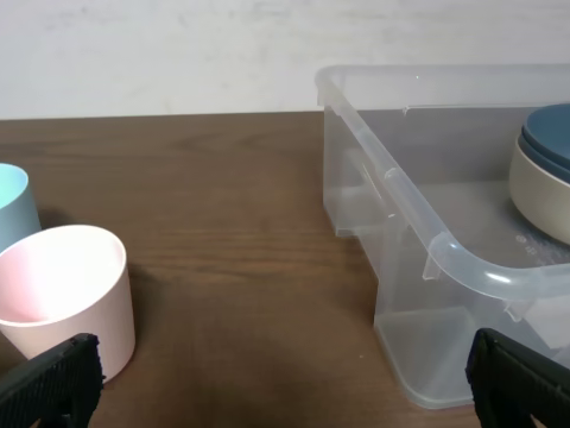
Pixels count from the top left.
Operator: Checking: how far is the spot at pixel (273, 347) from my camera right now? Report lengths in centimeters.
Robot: 27.4 cm.
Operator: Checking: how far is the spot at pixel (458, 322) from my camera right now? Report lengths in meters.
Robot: 0.190 m.
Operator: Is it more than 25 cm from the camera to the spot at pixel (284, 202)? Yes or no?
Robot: Yes.
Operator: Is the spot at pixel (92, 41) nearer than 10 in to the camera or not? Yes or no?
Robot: No.
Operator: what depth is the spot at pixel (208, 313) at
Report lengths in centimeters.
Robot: 29.5 cm.
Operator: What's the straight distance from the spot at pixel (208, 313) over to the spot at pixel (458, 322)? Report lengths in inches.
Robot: 7.1 in.
